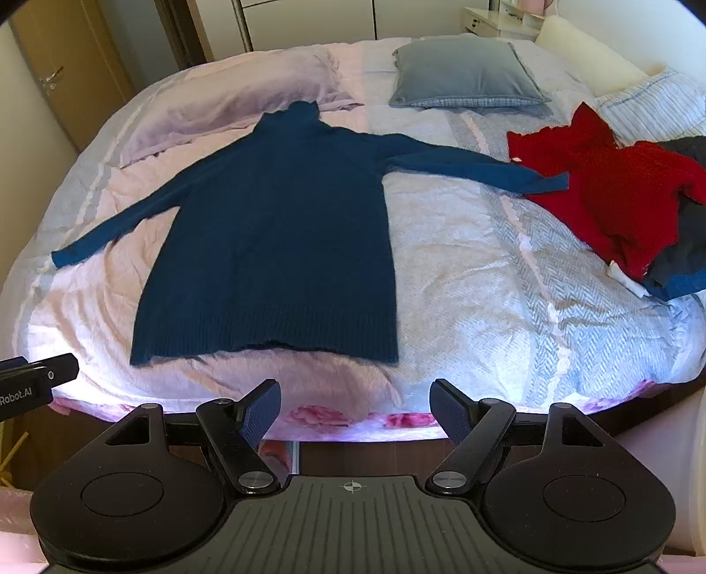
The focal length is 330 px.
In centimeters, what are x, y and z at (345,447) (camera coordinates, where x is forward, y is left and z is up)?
(82.7, 2.3, -36.9)

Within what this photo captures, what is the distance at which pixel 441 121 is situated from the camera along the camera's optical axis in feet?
2.34

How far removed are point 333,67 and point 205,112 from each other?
0.44 m

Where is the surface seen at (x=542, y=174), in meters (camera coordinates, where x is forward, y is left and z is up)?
(0.583, -0.397, 0.283)

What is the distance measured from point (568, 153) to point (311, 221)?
0.59 m

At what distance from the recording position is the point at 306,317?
0.46 m

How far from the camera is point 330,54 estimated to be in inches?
36.22

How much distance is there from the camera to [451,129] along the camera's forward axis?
693 millimetres

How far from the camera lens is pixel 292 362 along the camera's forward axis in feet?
1.46

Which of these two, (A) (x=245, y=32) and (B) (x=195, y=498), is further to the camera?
(A) (x=245, y=32)

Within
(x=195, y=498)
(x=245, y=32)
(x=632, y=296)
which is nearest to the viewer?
(x=195, y=498)

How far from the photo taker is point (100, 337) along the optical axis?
47.3cm

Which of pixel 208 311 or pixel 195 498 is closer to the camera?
pixel 195 498

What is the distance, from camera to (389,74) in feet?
2.89

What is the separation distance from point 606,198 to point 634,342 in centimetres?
28.2

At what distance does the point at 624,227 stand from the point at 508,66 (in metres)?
0.56

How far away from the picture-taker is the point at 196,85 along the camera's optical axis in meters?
0.82

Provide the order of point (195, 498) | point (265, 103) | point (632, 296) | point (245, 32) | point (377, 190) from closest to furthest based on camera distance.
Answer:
point (195, 498), point (632, 296), point (377, 190), point (265, 103), point (245, 32)

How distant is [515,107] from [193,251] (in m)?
0.86

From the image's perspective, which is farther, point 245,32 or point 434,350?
point 245,32

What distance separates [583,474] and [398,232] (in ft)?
1.69

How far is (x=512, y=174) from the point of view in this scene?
57.9cm

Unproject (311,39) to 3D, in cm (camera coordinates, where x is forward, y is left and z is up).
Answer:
(160.3, 27.2, 171.7)
